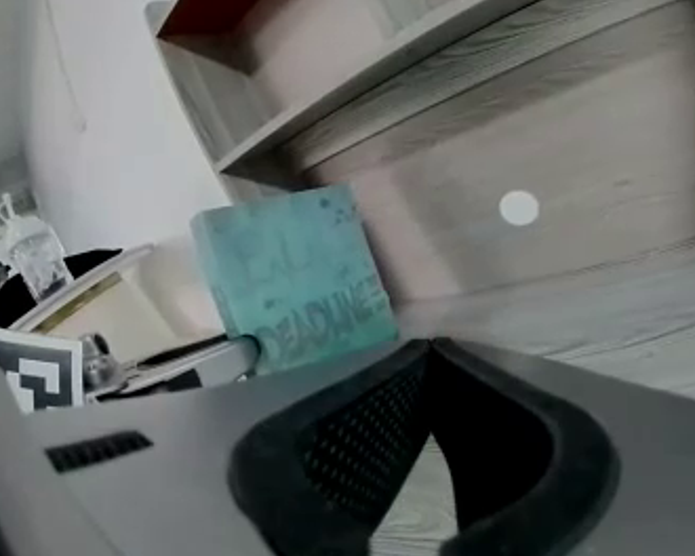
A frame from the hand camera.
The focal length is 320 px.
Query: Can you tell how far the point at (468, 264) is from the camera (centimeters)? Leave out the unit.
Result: 44.2
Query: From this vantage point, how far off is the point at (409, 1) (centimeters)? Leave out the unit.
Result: 22.3
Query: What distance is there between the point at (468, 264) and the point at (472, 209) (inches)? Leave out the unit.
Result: 3.6
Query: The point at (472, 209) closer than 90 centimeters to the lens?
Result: Yes
